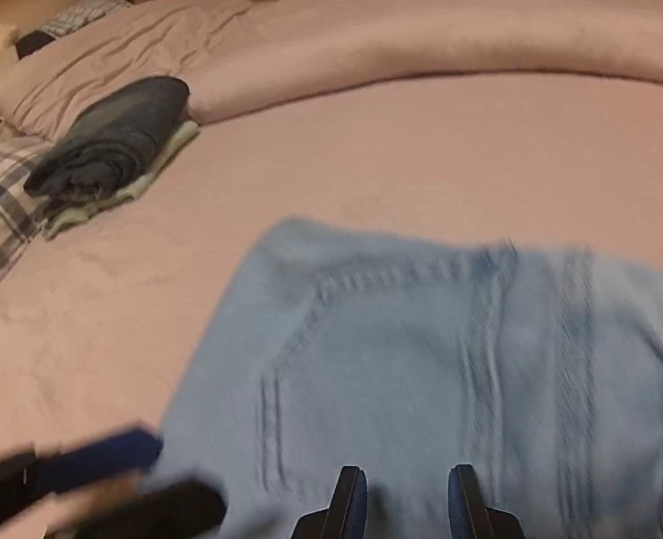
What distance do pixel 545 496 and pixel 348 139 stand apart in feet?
1.200

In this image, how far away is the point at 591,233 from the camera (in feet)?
0.696

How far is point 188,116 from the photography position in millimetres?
620

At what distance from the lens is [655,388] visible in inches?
3.50

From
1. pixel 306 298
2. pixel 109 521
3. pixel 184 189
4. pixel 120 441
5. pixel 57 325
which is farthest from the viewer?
pixel 184 189

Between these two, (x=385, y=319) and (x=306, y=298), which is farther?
(x=306, y=298)

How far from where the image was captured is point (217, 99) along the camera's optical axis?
60.0 centimetres

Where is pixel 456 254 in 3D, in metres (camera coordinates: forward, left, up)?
(0.144, -0.043, 0.006)

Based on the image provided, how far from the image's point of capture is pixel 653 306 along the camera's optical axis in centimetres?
10.2

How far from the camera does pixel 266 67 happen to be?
22.09 inches

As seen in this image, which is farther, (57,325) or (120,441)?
(57,325)

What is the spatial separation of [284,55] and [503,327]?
0.553 meters

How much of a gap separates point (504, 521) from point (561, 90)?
1.447 ft

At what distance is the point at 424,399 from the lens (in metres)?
0.127

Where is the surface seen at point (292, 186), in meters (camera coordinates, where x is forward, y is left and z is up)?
(0.361, 0.034, 0.071)

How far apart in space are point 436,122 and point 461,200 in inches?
5.73

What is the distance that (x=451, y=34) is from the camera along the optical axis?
1.479 feet

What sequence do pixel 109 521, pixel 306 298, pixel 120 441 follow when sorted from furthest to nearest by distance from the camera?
1. pixel 306 298
2. pixel 120 441
3. pixel 109 521

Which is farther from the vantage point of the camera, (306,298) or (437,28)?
(437,28)

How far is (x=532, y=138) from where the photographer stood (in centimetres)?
31.4

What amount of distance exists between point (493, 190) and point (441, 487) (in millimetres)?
212

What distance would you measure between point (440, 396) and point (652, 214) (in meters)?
0.198

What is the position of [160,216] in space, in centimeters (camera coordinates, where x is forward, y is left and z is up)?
(42.3, 17.8, 6.2)
